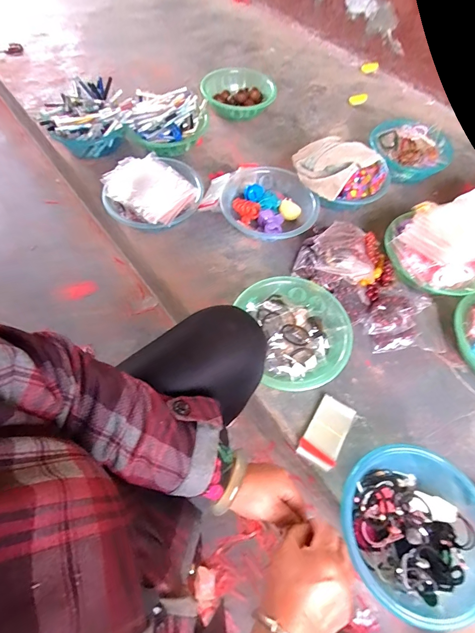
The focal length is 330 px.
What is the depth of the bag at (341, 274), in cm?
73.6
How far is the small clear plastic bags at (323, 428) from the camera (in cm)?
61.9
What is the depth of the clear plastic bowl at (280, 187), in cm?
83.8
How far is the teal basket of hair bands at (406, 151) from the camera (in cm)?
94.8
